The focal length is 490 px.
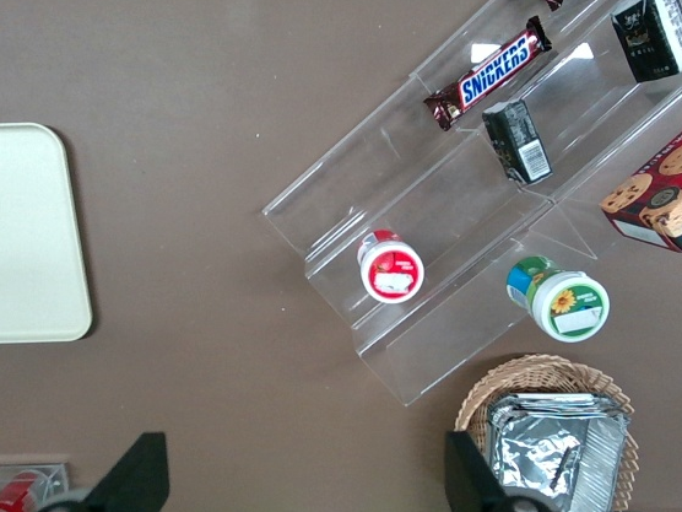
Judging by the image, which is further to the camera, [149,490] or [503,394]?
[503,394]

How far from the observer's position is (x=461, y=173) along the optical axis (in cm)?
57.4

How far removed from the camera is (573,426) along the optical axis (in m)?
0.60

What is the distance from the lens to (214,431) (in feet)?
2.11

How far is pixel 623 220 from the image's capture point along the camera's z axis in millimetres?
400

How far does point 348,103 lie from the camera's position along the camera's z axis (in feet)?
1.81

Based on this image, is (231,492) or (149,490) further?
(231,492)

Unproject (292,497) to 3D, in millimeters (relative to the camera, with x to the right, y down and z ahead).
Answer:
(-67, 336, 671)

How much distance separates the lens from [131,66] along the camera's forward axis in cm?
53.6

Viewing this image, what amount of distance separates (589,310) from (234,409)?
456 mm

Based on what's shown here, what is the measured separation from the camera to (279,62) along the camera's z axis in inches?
21.21

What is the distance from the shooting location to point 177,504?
0.67m

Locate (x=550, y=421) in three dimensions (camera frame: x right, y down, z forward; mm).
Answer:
(257, 204, 596)

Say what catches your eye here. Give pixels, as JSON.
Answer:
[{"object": "tray", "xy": [1, 271]}]

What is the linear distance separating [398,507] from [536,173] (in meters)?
0.50

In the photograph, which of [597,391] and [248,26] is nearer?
[248,26]

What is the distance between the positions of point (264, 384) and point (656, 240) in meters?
0.46

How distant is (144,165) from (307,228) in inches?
7.86
